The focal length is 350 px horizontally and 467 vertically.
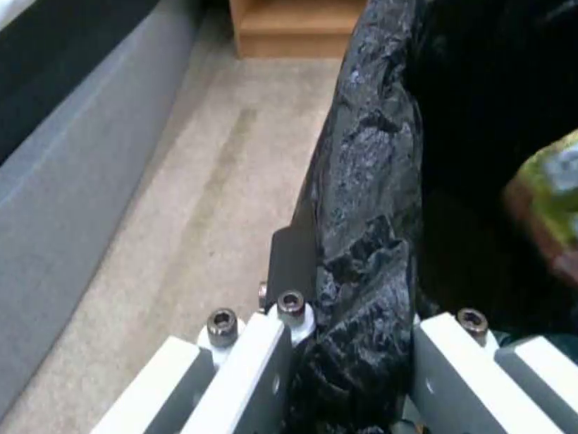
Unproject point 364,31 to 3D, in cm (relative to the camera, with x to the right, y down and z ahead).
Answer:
(3.1, -5.6, 13.9)

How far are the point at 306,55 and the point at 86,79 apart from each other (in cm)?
57.0

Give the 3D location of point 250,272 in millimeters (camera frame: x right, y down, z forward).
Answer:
(-62, 67, 560)

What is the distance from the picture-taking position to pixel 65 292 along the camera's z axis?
0.54 metres

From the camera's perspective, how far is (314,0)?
1.02 meters

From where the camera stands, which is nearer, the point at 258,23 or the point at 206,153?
the point at 206,153

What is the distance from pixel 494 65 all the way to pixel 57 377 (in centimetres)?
58.1

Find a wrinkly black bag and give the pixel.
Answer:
(369, 193)

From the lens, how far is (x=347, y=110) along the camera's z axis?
0.12m

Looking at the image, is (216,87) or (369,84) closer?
(369,84)

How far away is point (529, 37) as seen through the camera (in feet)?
0.52

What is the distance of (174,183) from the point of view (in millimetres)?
711

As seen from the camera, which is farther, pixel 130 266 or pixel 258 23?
pixel 258 23

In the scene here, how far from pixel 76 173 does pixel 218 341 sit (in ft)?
1.83

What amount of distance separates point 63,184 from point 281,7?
731 millimetres

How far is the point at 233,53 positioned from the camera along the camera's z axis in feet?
3.38

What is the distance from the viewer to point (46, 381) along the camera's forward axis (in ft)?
1.60

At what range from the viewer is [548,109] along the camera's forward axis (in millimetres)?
174
